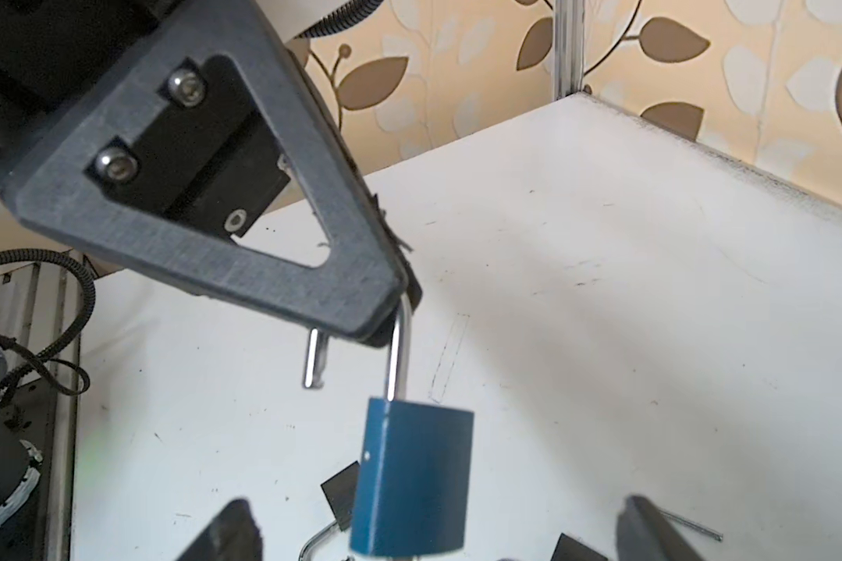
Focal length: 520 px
Alignment to the blue padlock seen at (411, 484), two components please: lateral and vertical. Measure in cm. Reply in plain English.
Answer:
0.4 centimeters to the left and 0.9 centimeters up, roughly.
